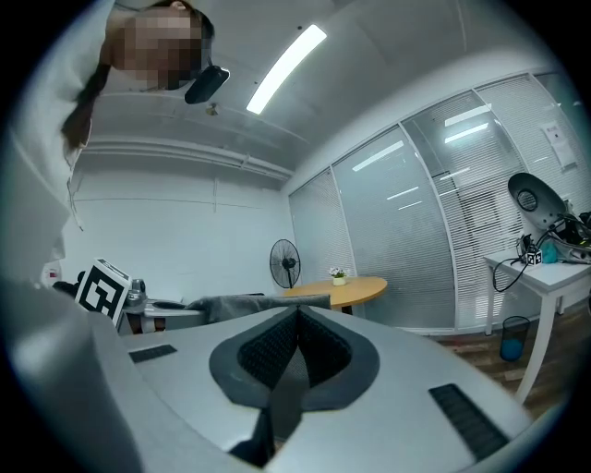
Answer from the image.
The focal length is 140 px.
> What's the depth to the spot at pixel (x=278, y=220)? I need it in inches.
About 104.8 inches.
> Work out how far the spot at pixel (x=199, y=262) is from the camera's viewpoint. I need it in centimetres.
171.7 centimetres from the camera.
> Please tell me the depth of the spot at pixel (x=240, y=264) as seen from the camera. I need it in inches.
Its depth is about 81.3 inches.
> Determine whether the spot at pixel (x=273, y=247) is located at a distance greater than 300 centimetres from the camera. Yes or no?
no
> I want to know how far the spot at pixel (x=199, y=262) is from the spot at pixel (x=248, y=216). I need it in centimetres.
Roughly 110.1 centimetres.
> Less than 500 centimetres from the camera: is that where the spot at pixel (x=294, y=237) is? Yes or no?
yes
